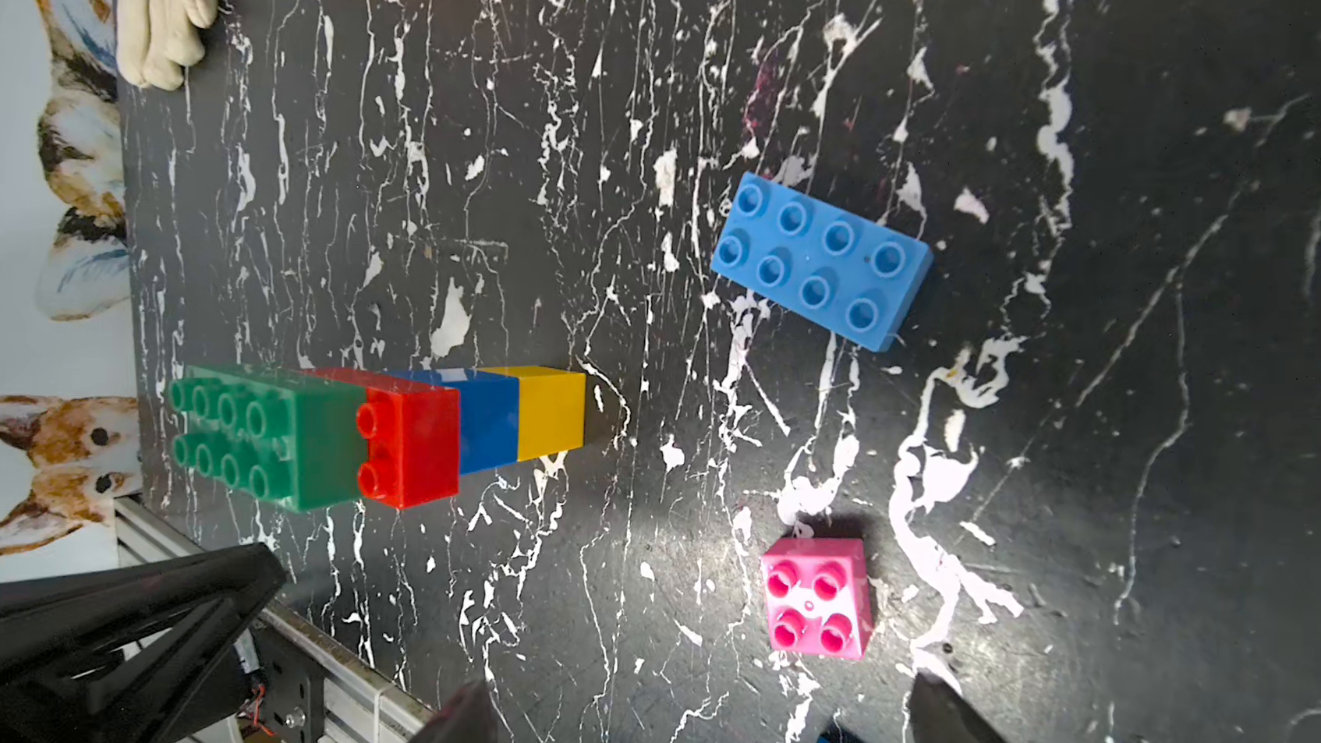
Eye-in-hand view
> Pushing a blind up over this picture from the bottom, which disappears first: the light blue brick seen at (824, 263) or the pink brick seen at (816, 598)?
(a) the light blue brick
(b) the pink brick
(b) the pink brick
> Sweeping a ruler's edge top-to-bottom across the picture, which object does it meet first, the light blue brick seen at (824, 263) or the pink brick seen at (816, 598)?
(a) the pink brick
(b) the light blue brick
(b) the light blue brick
